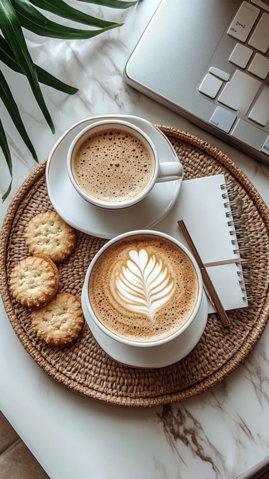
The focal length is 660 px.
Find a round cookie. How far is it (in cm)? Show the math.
Position in the image: (58, 319)
Edges: (39, 338), (78, 300)
Size in the image = sqrt((78 - 39)^2 + (338 - 300)^2) = 54 px
Actual size ≈ 6.0 cm
Depth = focal length * actual size / size in the image = 660 * 6.0 / 54 = 73.3 cm
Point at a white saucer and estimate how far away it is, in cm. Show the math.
Position in the image: (105, 217)
Edges: (47, 187), (179, 189)
Size in the image = sqrt((179 - 47)^2 + (189 - 187)^2) = 132 px
Actual size ≈ 14.3 cm
Depth = focal length * actual size / size in the image = 660 * 14.3 / 132 = 71.5 cm
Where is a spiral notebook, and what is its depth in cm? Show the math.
Position in the image: (210, 235)
Edges: (191, 180), (236, 307)
Size in the image = sqrt((236 - 191)^2 + (307 - 180)^2) = 135 px
Actual size ≈ 15.1 cm
Depth = focal length * actual size / size in the image = 660 * 15.1 / 135 = 73.8 cm
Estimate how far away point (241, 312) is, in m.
0.73
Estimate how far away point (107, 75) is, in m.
0.79
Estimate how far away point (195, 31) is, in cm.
74.9
